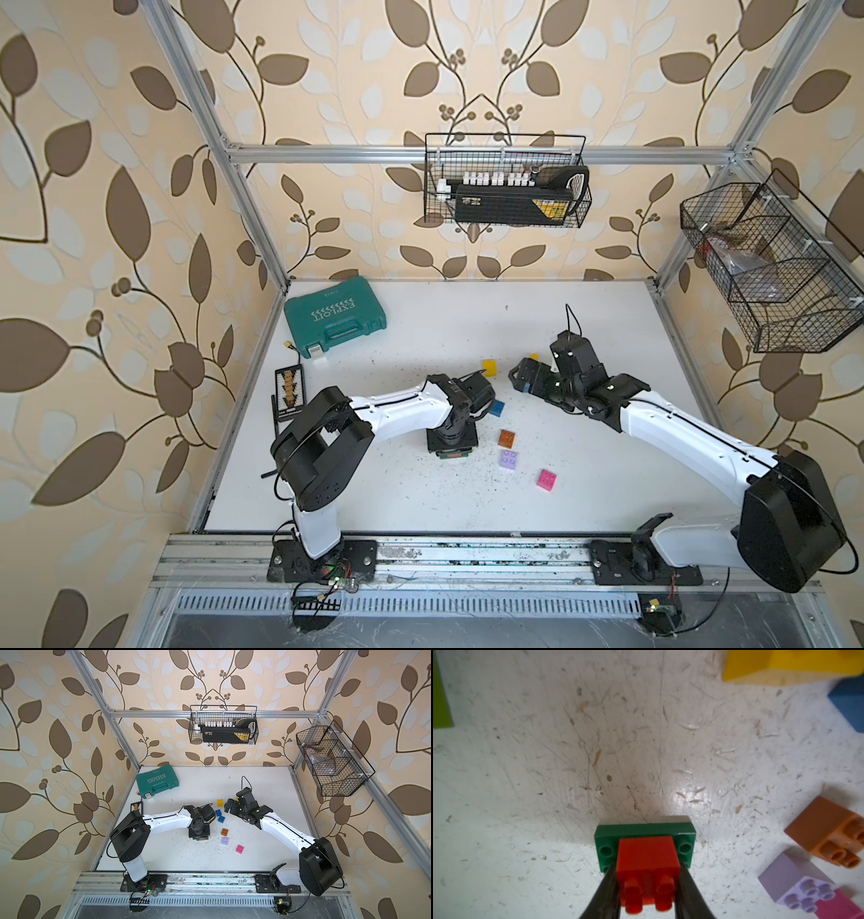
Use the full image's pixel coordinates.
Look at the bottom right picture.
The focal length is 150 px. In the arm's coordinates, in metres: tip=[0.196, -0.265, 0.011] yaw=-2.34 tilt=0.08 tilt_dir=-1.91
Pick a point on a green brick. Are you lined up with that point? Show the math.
Green brick: pixel (642, 830)
Going straight down, the gripper lands at: (647, 869)
Error right in the image ≈ -0.003 m
Error up in the image ≈ 0.022 m
Image right, in the arm's axes = (cos(yaw), sin(yaw)) = (cos(-2.34), sin(-2.34)) = (-0.696, -0.718)
Image up, in the arm's axes = (-sin(yaw), cos(yaw)) = (0.718, -0.696)
Move = error right * image right + error up * image up = -0.003 * (-0.696, -0.718) + 0.022 * (0.718, -0.696) = (0.018, -0.013) m
New position = tip + move = (0.196, -0.265) + (0.018, -0.013) = (0.214, -0.278) m
Length of the move = sqrt(0.018^2 + (-0.013)^2) = 0.022 m
Lined up (within 0.02 m)? 0.022 >= 0.02, so no
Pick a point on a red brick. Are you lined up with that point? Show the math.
Red brick: pixel (646, 855)
Going straight down, the gripper lands at: (647, 869)
Error right in the image ≈ -0.002 m
Error up in the image ≈ 0.022 m
Image right, in the arm's axes = (cos(yaw), sin(yaw)) = (cos(-2.34), sin(-2.34)) = (-0.696, -0.718)
Image up, in the arm's axes = (-sin(yaw), cos(yaw)) = (0.718, -0.696)
Move = error right * image right + error up * image up = -0.002 * (-0.696, -0.718) + 0.022 * (0.718, -0.696) = (0.017, -0.014) m
New position = tip + move = (0.196, -0.265) + (0.017, -0.014) = (0.213, -0.279) m
Length of the move = sqrt(0.017^2 + (-0.014)^2) = 0.022 m
Lined up (within 0.02 m)? 0.022 >= 0.02, so no
